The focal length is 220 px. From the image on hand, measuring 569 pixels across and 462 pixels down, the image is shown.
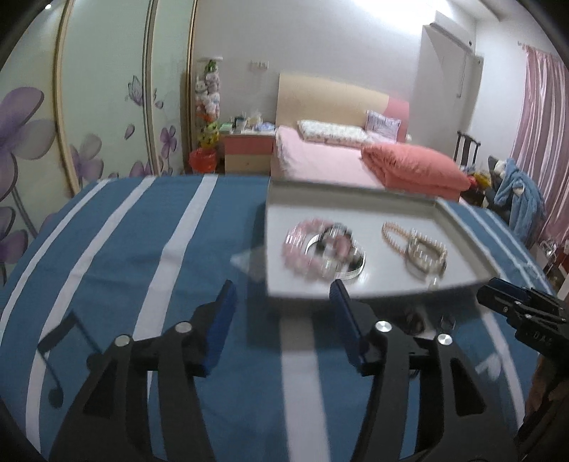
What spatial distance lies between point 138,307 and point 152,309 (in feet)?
0.052

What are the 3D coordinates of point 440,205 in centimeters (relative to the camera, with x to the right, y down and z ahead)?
(30.0, -5.1, 33.8)

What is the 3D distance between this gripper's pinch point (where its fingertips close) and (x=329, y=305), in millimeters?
59

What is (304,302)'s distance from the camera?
0.540 feet

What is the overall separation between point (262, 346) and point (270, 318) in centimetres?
2.8

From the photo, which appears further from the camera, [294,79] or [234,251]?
[294,79]

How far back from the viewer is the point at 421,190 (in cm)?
115.3

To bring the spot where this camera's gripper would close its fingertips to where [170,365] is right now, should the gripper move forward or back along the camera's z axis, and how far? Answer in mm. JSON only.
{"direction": "back", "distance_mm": 83}

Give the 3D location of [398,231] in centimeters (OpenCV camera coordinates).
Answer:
(17.2, 0.0, 29.8)

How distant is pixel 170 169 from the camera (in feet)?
5.311

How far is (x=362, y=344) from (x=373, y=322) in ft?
0.047

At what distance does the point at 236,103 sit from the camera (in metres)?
1.847

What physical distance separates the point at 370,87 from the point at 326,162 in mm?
1319

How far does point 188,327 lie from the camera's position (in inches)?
2.60

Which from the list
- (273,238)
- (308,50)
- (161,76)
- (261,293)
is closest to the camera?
(261,293)

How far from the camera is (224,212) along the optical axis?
0.297 meters

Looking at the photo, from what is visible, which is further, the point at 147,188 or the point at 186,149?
the point at 186,149

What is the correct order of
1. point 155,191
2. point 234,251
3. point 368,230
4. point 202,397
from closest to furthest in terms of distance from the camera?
1. point 202,397
2. point 234,251
3. point 368,230
4. point 155,191

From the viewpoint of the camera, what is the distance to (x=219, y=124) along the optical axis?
1888mm

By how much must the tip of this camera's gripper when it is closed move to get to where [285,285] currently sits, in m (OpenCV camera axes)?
(0.002, 0.017, 0.077)

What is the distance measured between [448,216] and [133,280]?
483mm

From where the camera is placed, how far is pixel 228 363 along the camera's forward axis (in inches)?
5.57

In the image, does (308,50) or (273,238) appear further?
(308,50)

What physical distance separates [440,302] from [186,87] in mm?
2296

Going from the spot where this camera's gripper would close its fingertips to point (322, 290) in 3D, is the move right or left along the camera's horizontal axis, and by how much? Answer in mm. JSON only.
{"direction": "right", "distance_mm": 37}

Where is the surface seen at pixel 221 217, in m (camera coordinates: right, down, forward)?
(-0.084, -0.019, 0.286)

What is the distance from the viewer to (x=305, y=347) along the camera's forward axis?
0.160m
